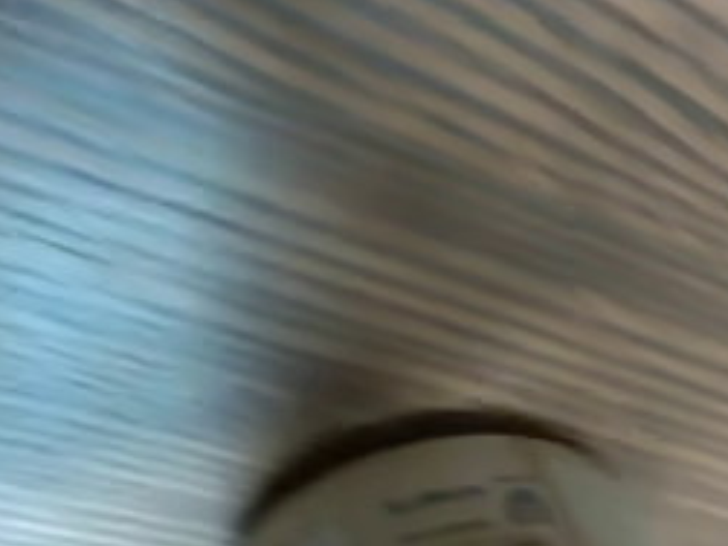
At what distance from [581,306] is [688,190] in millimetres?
20

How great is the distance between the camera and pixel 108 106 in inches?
3.84

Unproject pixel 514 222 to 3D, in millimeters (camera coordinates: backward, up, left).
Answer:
(-114, 6, -18)

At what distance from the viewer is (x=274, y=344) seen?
12.1cm

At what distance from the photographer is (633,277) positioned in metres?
0.122

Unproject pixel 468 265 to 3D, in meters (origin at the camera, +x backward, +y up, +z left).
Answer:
(-0.117, 0.001, -0.013)

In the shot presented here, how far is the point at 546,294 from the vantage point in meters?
0.122

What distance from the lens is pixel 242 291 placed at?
0.115 m

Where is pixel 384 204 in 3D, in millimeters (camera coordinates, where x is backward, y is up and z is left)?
(-110, 8, -2)

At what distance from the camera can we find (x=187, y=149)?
0.102 m

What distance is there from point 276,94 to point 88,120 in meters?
0.019

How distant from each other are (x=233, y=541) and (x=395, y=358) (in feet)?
0.144

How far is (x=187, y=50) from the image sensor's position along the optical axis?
95mm

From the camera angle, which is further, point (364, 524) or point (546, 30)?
point (364, 524)

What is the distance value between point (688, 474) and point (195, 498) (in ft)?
0.261

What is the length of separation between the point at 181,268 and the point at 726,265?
7.0cm

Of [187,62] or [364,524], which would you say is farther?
[364,524]

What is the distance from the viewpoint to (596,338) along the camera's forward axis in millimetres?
128

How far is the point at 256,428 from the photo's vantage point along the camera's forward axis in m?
0.130
